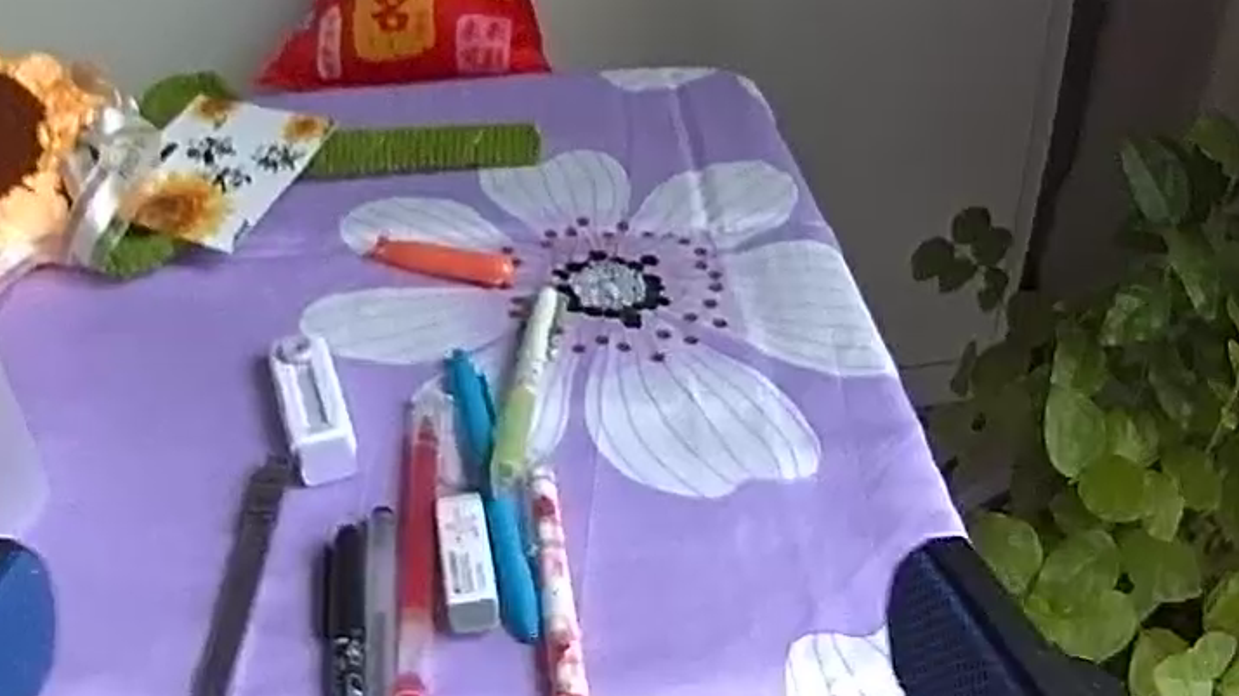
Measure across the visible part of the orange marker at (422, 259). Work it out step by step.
Real size ≈ 7.2 cm
Endpoints: (366, 253), (516, 271)
Apparent size = sqrt((516 - 366)^2 + (271 - 253)^2) = 151 px
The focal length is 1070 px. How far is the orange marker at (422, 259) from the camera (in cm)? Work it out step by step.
Depth = focal length * real size / apparent size = 1070 * 7.2 / 151 = 51.0 cm
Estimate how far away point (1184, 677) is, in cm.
41.9
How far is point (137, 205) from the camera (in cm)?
49.9
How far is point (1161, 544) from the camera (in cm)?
51.7
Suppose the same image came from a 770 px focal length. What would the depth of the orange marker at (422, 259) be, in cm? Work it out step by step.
Depth = focal length * real size / apparent size = 770 * 7.2 / 151 = 36.7 cm
